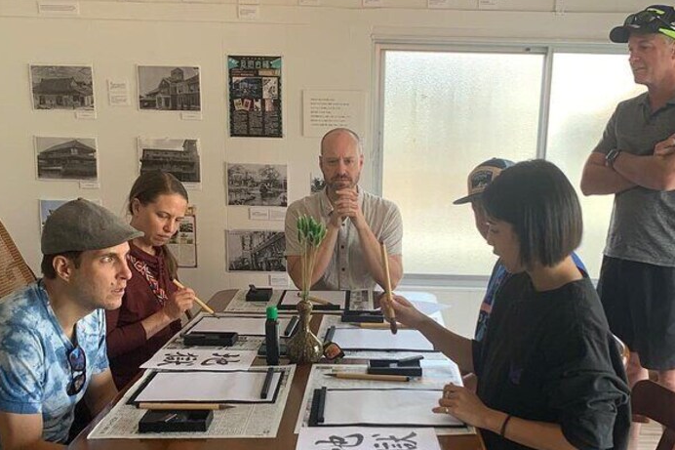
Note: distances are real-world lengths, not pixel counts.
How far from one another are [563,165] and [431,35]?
37.4 inches

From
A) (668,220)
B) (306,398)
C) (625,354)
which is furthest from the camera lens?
(668,220)

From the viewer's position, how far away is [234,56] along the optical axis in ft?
9.83

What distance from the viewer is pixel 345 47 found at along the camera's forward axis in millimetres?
2984

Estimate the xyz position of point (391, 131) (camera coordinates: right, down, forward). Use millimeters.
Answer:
(282, -484, 3144)

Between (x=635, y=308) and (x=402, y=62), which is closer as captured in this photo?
(x=635, y=308)

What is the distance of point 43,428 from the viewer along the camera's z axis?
4.63 feet

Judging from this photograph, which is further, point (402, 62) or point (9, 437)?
point (402, 62)

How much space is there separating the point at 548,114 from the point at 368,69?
95 cm

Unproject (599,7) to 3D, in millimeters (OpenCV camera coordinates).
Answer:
(1261, -1046, 2906)

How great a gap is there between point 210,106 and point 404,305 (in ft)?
5.86

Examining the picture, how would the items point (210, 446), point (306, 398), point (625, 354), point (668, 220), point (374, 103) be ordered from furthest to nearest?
point (374, 103), point (668, 220), point (625, 354), point (306, 398), point (210, 446)

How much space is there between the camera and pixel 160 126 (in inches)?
120

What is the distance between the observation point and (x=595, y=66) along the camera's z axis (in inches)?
120

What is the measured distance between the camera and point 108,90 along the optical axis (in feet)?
9.98

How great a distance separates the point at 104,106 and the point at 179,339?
1.75 m

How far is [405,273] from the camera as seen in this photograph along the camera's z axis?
325cm

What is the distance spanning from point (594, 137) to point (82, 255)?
260 centimetres

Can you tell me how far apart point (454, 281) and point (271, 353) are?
1892 mm

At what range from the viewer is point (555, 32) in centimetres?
294

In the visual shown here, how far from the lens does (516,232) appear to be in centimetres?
122

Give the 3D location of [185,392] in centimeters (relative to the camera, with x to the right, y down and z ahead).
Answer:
(-33, 37, 134)

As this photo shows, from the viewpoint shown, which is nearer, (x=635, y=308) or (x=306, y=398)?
(x=306, y=398)
